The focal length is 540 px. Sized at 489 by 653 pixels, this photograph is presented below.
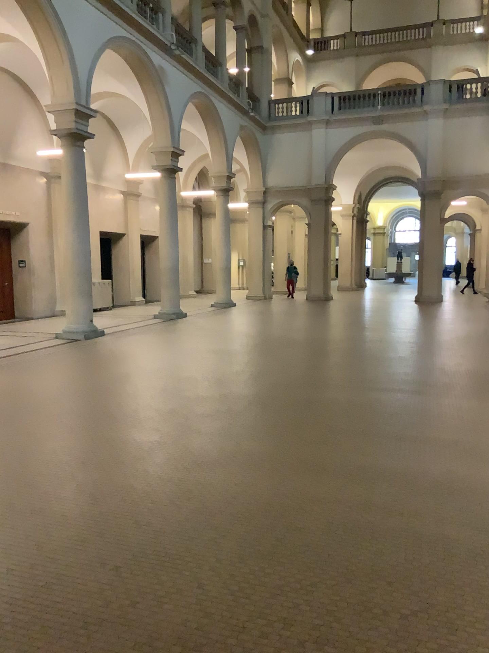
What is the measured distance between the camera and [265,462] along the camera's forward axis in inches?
165

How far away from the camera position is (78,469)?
4.05 m

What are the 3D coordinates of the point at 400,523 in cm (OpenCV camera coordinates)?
(93, 121, 322)

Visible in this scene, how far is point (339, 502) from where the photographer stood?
3.50 metres

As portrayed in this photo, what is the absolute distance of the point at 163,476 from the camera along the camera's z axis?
3891 mm

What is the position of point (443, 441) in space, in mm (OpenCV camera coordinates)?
(1696, 1034, 4598)

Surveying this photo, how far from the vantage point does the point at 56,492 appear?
12.0 feet

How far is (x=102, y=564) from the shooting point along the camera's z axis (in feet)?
9.18

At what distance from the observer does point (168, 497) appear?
3564 millimetres

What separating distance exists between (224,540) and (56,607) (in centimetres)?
94

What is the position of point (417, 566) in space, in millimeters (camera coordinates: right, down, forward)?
(891, 1261, 2768)

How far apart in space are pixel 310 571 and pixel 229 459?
159 cm

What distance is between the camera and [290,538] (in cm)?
306

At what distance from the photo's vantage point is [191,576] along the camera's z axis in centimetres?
268

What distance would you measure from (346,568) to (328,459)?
1522 millimetres
